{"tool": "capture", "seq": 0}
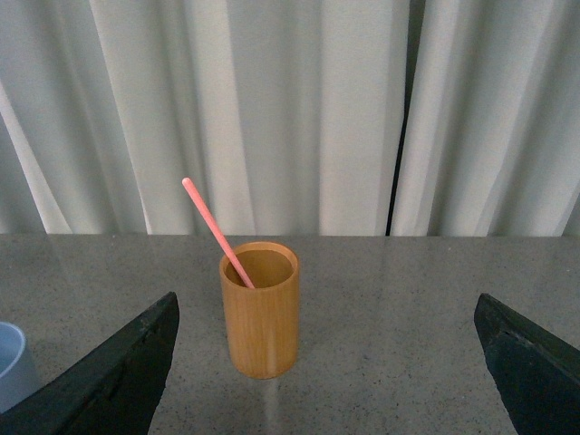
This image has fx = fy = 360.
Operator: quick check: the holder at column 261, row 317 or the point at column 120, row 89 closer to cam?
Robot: holder at column 261, row 317
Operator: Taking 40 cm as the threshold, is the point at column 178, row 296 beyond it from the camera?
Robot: yes
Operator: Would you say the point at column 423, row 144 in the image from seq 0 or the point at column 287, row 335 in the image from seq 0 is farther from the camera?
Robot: point at column 423, row 144 in the image from seq 0
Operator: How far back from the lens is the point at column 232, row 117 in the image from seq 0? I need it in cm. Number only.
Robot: 53.8
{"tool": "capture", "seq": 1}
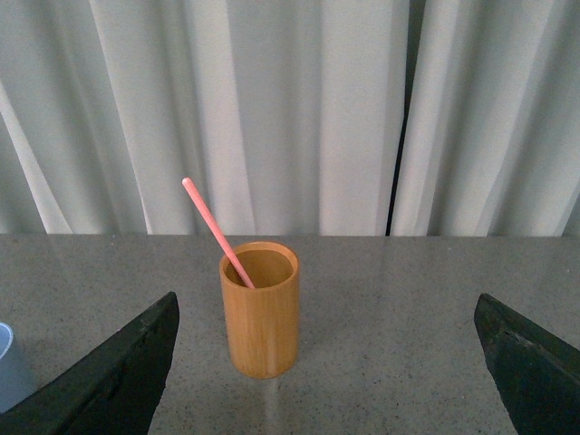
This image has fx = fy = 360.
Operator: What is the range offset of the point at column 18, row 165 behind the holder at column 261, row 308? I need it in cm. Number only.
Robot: 29.0
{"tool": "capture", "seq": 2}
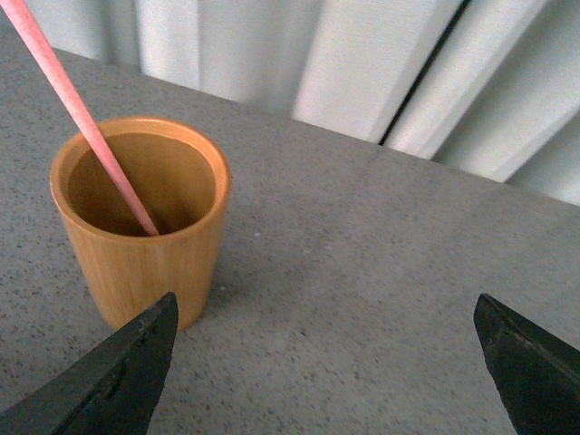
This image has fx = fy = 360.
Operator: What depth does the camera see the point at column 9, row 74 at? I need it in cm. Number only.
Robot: 38.1
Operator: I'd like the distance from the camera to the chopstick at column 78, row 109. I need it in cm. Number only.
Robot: 16.9
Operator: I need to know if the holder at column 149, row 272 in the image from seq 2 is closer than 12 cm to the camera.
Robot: no
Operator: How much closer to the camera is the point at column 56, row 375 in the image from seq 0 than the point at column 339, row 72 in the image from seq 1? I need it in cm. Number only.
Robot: 10.5
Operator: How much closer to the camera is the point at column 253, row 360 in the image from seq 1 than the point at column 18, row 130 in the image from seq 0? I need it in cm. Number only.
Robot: 17.8
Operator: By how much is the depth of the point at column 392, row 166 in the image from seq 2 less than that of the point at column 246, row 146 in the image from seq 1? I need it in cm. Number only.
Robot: 12.1
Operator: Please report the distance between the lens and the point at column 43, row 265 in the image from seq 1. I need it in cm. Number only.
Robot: 58.0
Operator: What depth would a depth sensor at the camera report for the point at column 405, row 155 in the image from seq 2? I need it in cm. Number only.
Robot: 45.7
